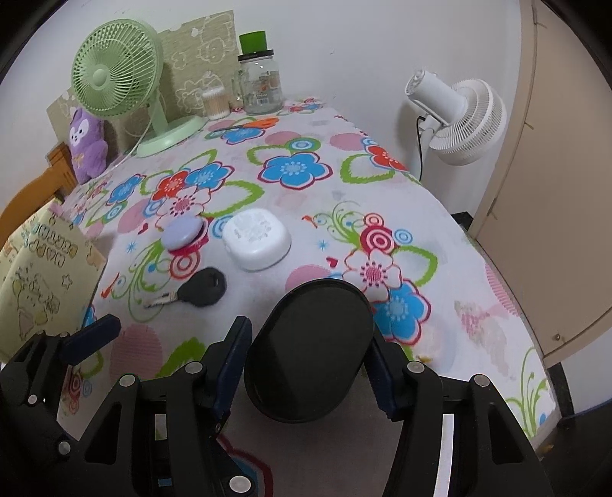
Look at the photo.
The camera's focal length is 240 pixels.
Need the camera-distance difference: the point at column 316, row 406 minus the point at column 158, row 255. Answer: around -106 millimetres
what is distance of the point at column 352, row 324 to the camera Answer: around 101 millimetres
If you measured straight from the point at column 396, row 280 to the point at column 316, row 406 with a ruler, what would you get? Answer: around 101 millimetres
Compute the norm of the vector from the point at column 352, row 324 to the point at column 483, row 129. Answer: around 570 millimetres
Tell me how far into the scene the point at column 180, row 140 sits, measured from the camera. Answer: around 379 millimetres
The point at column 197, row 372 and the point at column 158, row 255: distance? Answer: around 158 millimetres
